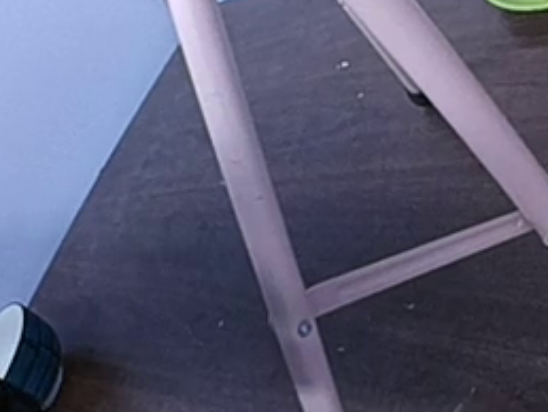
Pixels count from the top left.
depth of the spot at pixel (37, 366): 58.7 cm
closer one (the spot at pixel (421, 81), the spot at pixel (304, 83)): the spot at pixel (421, 81)
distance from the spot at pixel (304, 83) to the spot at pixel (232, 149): 39.7 cm
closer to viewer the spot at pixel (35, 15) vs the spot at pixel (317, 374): the spot at pixel (317, 374)
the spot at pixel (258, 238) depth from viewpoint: 21.7 cm
